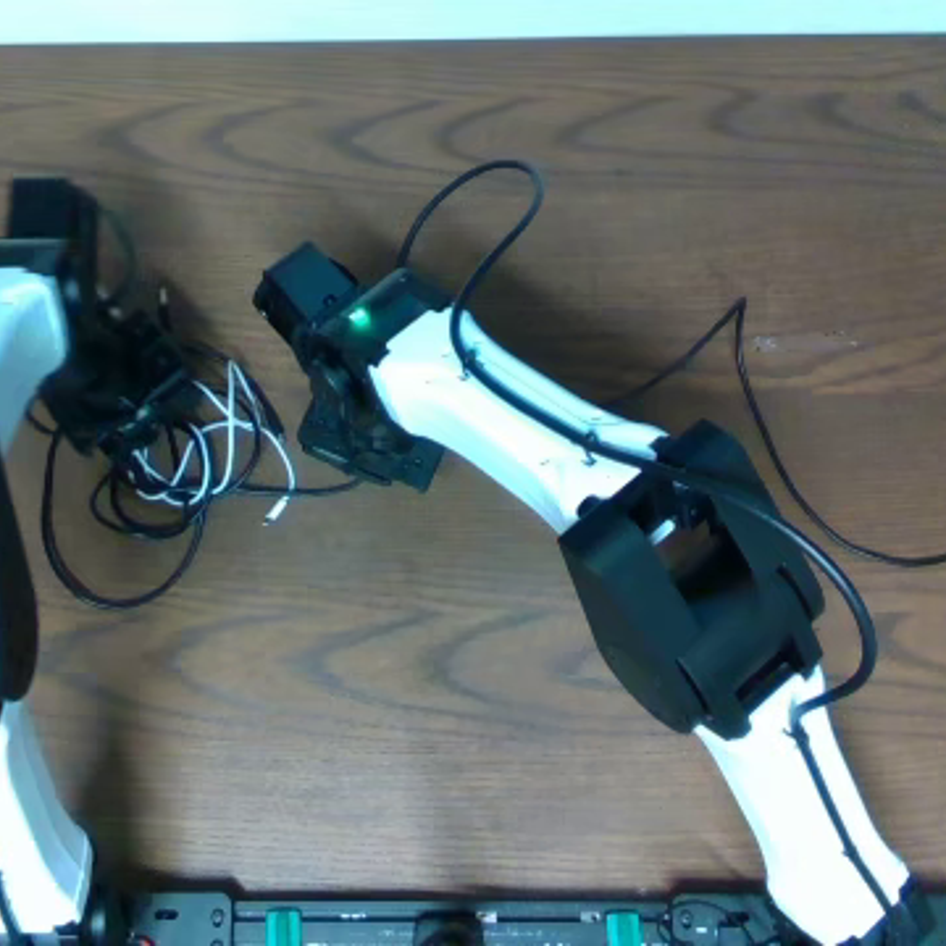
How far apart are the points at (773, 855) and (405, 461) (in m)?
0.352
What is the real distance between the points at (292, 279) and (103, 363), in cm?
14.3
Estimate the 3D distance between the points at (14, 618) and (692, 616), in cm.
30.4
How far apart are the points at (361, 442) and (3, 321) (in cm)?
28.3
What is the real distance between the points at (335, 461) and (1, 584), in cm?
38.3
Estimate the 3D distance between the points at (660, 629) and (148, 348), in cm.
45.4
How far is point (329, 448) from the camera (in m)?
0.858
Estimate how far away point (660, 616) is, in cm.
53.6
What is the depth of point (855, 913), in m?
0.655
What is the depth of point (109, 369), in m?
0.803
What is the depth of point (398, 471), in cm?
85.3
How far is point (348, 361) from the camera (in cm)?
69.0
